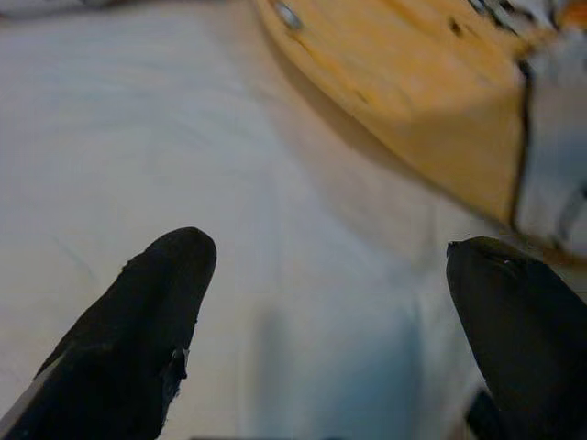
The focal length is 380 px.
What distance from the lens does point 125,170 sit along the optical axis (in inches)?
11.77

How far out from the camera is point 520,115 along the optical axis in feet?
0.735

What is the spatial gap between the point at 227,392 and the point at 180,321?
15.8 cm

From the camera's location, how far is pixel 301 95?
338 mm

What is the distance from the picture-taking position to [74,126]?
1.078 ft

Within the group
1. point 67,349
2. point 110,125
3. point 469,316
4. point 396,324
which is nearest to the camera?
point 67,349

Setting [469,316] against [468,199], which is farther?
[468,199]

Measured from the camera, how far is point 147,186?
0.289 meters

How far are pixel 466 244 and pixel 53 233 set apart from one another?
281 mm

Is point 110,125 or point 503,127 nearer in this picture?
point 503,127

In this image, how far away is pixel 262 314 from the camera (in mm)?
236

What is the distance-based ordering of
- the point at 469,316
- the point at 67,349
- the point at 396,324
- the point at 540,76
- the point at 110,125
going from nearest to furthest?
the point at 67,349
the point at 469,316
the point at 540,76
the point at 396,324
the point at 110,125

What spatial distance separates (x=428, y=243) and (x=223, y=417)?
18.7cm

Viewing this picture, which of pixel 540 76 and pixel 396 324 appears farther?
pixel 396 324

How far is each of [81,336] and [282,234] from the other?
0.206 meters

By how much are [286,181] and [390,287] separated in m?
0.110

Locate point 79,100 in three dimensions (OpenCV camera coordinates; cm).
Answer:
(-20.5, -11.5, 34.8)

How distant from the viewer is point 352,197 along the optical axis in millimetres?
283

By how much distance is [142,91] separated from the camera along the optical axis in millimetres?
351

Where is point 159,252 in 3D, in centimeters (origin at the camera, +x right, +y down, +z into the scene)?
(-3.1, 0.7, 8.5)

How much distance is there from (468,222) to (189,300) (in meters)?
0.263

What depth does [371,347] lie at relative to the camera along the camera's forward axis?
23.4 cm

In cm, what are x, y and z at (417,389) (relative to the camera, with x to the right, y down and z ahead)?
(7.5, 10.4, 23.2)
